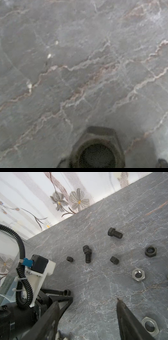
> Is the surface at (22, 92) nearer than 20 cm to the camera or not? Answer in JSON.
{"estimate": true}
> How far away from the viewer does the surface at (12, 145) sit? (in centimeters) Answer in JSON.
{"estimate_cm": 11.0}
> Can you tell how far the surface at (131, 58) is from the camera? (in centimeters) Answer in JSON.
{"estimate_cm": 9.9}
